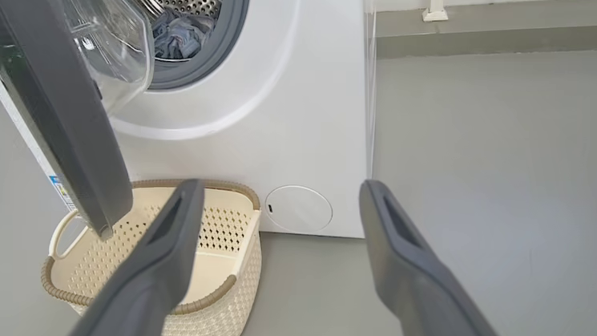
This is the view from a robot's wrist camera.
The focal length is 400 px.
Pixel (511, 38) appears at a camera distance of 111.0 cm.
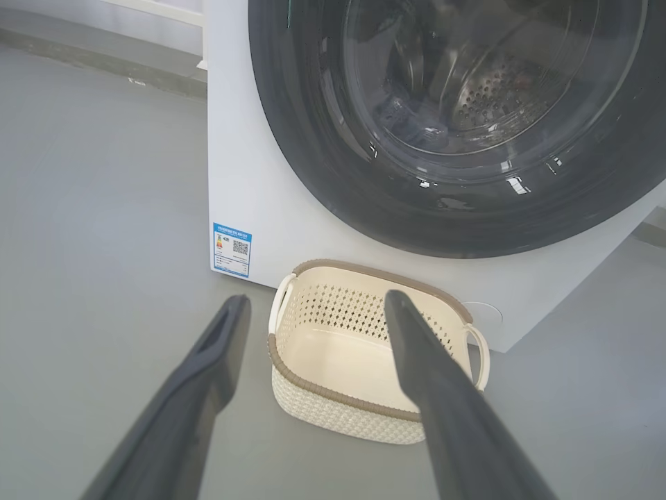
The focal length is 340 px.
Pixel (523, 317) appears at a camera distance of 56.1 cm.
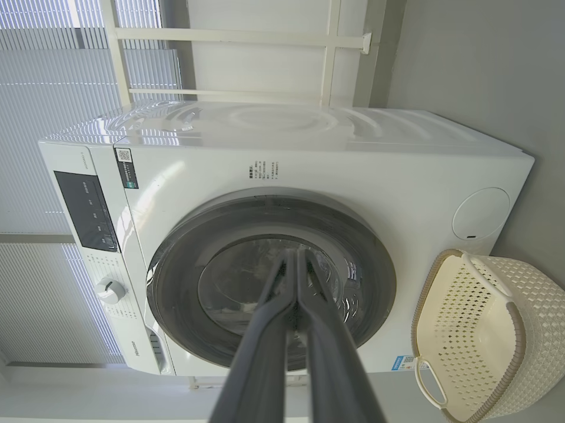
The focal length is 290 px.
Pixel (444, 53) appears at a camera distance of 73.8 cm.
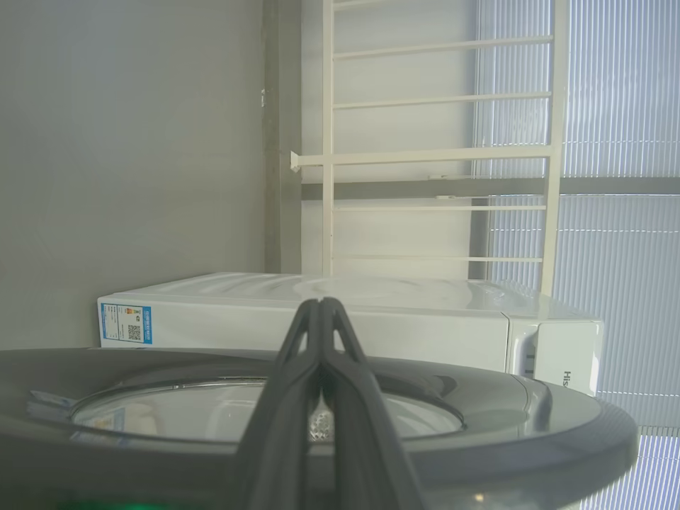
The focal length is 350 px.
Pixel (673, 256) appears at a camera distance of 110.8 cm.
